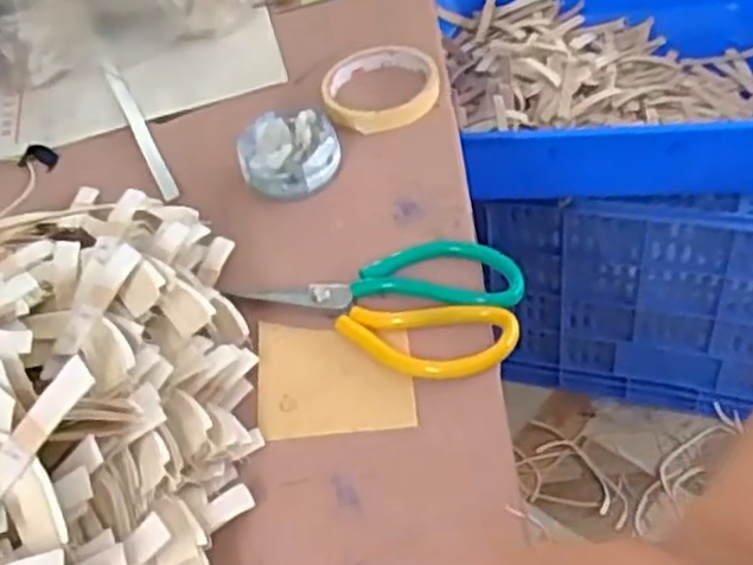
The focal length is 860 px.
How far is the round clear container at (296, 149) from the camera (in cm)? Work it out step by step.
Opposite edges: (237, 154), (342, 154)
Real size ≈ 7.5 cm
Size in pixels = 342 − 237 = 105 px
Distance = focal length × real size ÷ size in pixels = 860 × 7.5 ÷ 105 = 61.4 cm
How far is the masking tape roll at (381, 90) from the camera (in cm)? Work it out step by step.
Opposite edges: (320, 89), (442, 89)
Real size ≈ 9.5 cm
Size in pixels = 442 − 320 = 122 px
Distance = focal length × real size ÷ size in pixels = 860 × 9.5 ÷ 122 = 67.0 cm
